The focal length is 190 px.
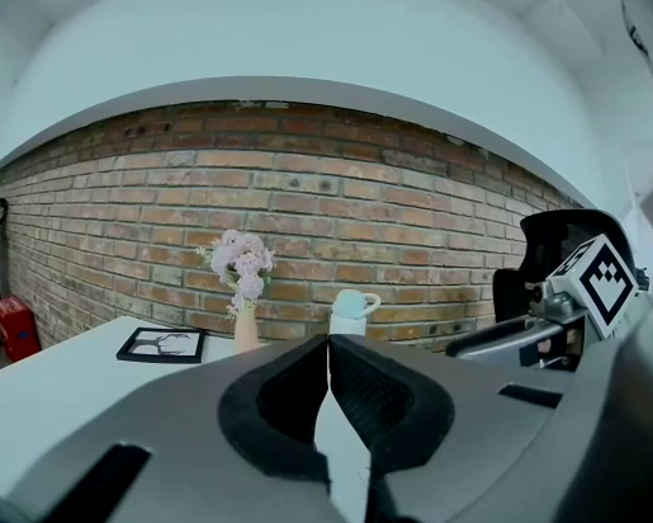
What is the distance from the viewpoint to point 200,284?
478 mm

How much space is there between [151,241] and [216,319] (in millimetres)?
304

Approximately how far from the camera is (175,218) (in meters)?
0.452

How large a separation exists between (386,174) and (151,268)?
2.475 ft

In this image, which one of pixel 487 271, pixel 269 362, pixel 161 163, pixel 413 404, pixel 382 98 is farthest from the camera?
pixel 487 271

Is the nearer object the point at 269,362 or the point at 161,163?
the point at 269,362

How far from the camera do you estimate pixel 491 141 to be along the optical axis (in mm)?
442

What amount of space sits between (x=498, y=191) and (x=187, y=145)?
110.4 cm

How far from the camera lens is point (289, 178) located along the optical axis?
48.0cm

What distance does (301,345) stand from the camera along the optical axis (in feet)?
0.297

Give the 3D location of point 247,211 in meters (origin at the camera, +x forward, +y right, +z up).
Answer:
(0.476, -0.210, 0.132)

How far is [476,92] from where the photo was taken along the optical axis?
37.0 centimetres

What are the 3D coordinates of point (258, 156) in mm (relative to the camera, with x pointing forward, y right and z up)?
(463, -190, 287)

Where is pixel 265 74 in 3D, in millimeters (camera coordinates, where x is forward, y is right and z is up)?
(310, -142, 429)

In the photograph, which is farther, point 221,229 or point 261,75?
point 221,229

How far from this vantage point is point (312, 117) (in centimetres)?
46.7

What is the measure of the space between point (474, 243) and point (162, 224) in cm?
99.8

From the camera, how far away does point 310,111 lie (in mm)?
463

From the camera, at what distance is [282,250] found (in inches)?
19.51

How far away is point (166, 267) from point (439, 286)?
827mm

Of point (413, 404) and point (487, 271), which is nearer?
point (413, 404)

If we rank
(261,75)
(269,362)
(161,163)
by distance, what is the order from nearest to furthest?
(269,362)
(261,75)
(161,163)

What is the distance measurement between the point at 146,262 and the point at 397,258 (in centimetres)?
75.1
